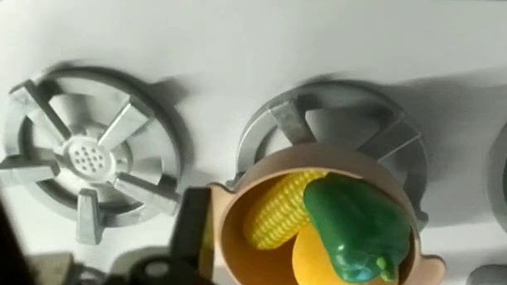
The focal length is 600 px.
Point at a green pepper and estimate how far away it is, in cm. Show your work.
Location: (361, 224)
Edge pixels: (338, 174), (388, 280)
Size in the image = √((388 - 338)² + (280 - 174)²) = 117 px
Real size ≈ 6.2 cm
Distance from the camera = focal length · real size / size in the image = 600 · 6.2 / 117 = 31.8 cm
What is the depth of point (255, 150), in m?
0.413
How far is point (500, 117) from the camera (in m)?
0.387
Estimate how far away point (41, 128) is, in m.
0.409
